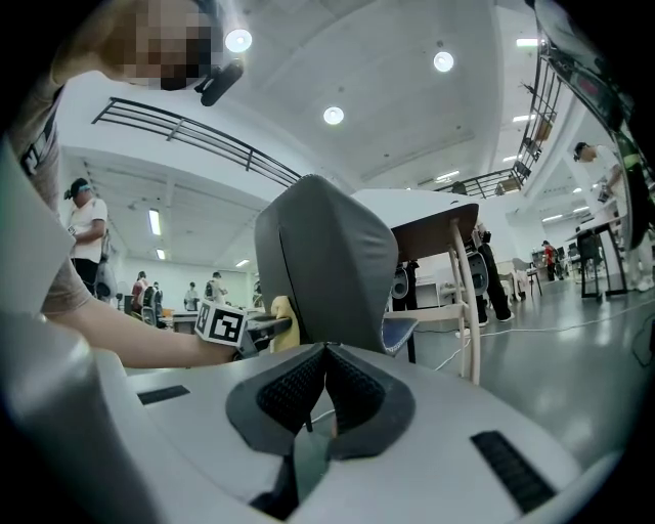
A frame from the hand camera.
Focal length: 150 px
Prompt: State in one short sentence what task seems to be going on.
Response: Someone seems to be wiping a chair with a yellowish cloth or sponge-like item.

Prompt: How much more depth does the surface at x=213, y=187 have than the surface at x=282, y=272? Give it in m. Tell me briefly.
Response: Around 1.70 m, I think.

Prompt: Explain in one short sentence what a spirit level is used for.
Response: A spirit level is used to check whether a surface is perfectly horizontal or vertical.

Prompt: Calculate the distance from the surface at x=292, y=142 to the spot at x=291, y=337. Give it in m. Tell me briefly.
Response: Close to 5.20 m.

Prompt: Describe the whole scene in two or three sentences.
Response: A wide, fisheye view shows a large, bright indoor hall with white walls, ceiling lights and a shiny grey floor. A grey padded chair back stands in the middle, with a person leaning in on the left and the gripper's dark jaws in front. Several other people are standing around in the background, and there are dark railings higher up.

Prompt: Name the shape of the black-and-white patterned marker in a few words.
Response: Roughly square.

